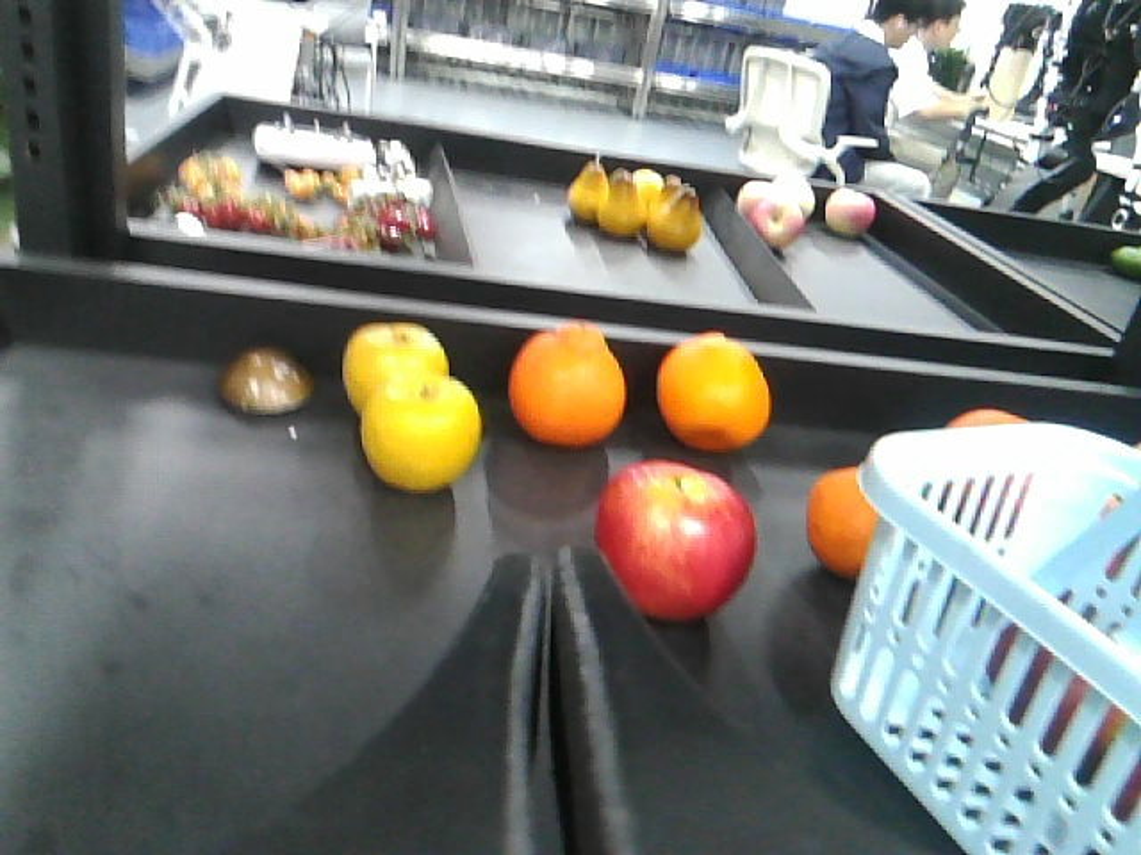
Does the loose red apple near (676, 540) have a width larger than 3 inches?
yes
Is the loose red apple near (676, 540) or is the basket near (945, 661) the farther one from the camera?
loose red apple
